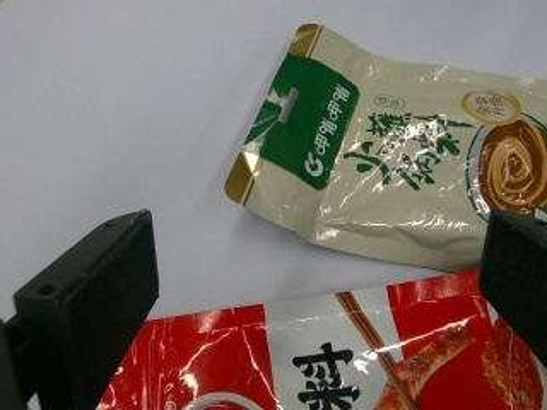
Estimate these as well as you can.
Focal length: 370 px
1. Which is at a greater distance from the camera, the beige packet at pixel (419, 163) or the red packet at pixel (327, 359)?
beige packet
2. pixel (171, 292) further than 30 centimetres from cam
no
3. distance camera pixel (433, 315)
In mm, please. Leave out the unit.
158
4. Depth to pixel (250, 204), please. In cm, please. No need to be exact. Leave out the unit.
17
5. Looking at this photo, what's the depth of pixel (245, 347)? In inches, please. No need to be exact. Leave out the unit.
7
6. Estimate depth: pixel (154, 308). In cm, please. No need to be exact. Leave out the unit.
19
